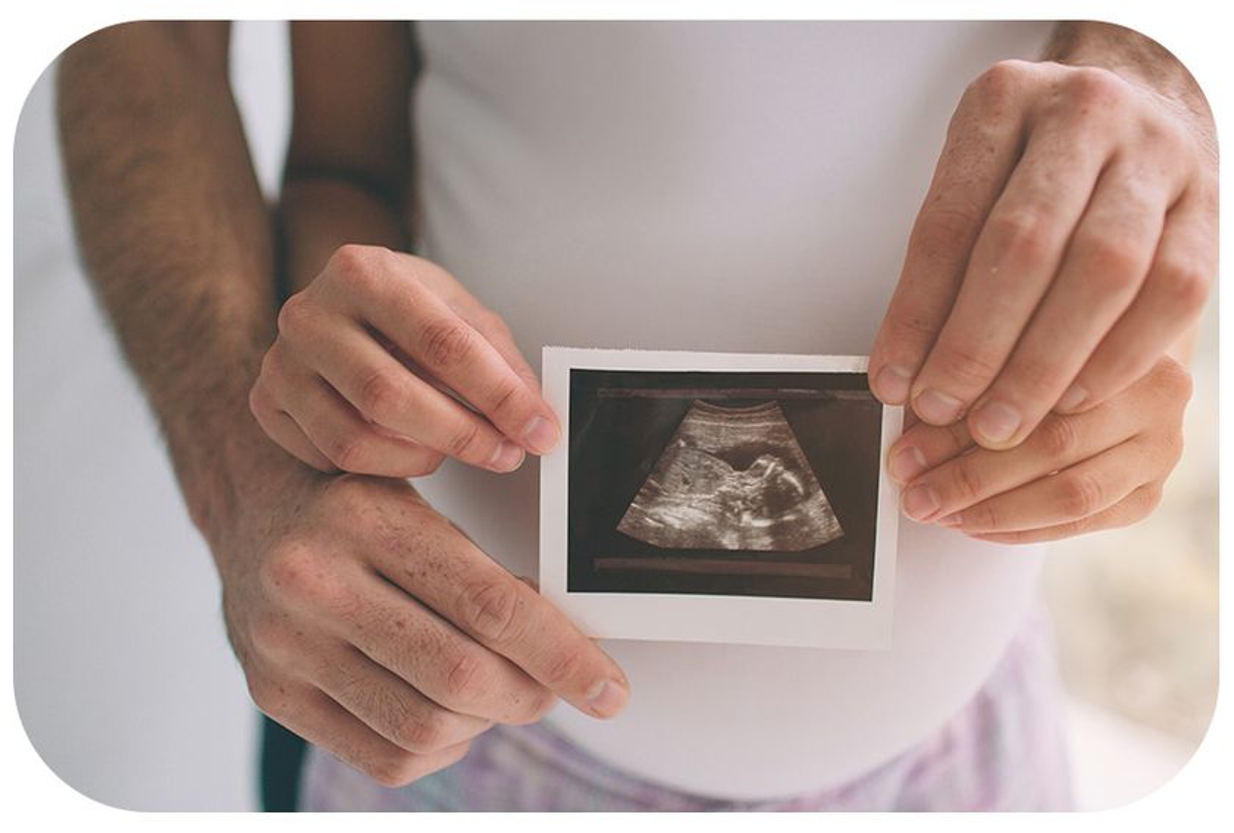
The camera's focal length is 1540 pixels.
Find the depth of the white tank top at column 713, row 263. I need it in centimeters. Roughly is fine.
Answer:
55 cm, roughly.
